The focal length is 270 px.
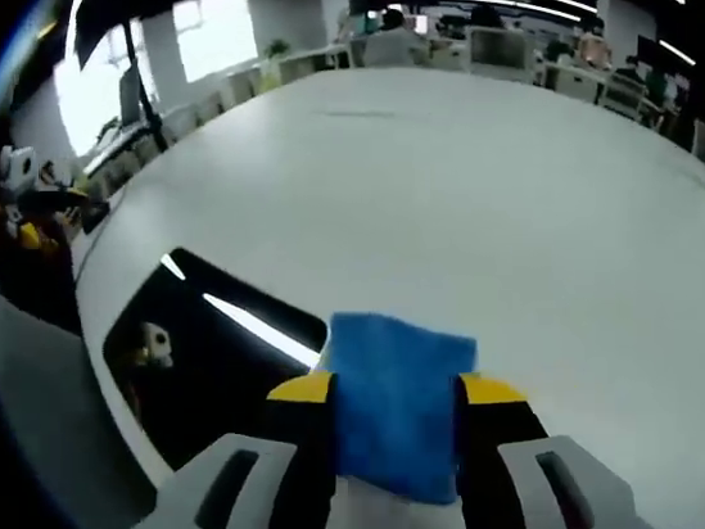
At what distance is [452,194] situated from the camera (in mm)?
249

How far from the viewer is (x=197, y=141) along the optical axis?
0.571 meters

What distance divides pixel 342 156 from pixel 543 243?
10.37 inches

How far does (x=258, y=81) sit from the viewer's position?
12.066 feet

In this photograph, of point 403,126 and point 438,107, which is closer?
point 403,126

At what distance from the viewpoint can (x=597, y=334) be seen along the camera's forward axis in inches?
4.99

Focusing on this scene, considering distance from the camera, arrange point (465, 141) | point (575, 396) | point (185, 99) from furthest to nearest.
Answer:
point (185, 99) → point (465, 141) → point (575, 396)

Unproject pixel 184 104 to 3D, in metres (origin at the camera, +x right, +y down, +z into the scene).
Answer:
(-2.881, -2.569, 3.263)

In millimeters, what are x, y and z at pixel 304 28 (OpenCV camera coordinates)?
(-1113, -4644, 3807)

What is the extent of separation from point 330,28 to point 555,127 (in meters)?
5.977

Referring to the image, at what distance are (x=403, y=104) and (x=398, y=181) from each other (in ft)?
1.010

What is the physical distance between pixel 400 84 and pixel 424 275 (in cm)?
66.8

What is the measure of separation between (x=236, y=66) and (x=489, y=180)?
17.097 feet

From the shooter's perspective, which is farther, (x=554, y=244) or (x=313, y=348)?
(x=554, y=244)

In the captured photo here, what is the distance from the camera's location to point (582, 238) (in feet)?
0.605

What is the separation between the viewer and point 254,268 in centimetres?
22.1

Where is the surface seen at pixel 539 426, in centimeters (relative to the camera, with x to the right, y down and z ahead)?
(5.7, 5.3, 5.9)

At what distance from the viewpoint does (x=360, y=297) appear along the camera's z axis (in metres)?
0.187

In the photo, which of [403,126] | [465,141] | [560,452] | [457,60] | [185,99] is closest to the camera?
[560,452]

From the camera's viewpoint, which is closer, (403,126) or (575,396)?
(575,396)

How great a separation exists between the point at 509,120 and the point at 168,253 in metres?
0.569

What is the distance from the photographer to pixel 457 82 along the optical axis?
1.990 feet

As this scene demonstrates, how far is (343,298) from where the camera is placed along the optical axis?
0.617ft
